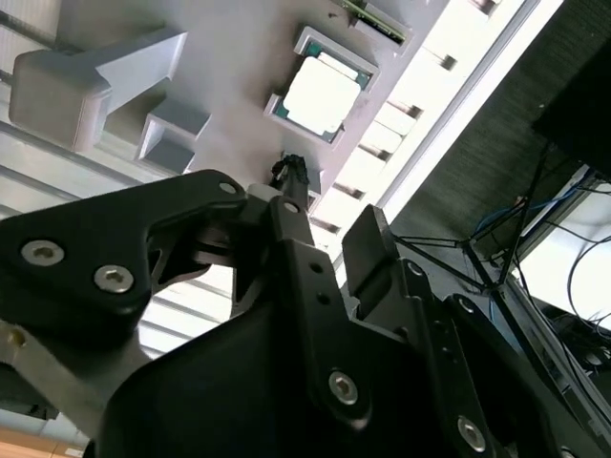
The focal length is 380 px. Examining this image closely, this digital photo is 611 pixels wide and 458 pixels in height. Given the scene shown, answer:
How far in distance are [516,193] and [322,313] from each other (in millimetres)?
1400

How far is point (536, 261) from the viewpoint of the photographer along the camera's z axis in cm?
125.7

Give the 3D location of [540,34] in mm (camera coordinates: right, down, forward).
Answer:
(634, -513, 1001)

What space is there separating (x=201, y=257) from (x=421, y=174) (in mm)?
245

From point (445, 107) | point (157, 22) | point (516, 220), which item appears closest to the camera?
point (157, 22)

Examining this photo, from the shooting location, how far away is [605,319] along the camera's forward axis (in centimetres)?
142.6

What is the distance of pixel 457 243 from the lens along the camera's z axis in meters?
1.245

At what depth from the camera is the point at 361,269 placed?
13.6 cm

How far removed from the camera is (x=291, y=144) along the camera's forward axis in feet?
0.953

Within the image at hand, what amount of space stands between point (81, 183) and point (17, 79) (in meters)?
0.203

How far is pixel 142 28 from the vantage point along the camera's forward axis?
24.7cm

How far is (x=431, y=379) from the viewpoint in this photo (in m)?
0.078

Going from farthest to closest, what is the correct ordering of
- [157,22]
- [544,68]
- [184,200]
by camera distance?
1. [544,68]
2. [157,22]
3. [184,200]

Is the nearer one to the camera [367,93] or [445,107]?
[367,93]

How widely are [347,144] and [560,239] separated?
1.218 metres

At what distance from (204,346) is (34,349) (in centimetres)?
2.8

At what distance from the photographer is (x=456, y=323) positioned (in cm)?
10.9

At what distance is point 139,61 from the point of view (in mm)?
192

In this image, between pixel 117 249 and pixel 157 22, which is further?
pixel 157 22

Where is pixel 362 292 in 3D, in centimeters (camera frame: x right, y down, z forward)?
(2.0, 2.3, 13.2)

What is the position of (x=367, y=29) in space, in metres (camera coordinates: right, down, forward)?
(0.038, -0.118, 0.225)

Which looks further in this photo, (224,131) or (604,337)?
(604,337)

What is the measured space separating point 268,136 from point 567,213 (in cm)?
120.3
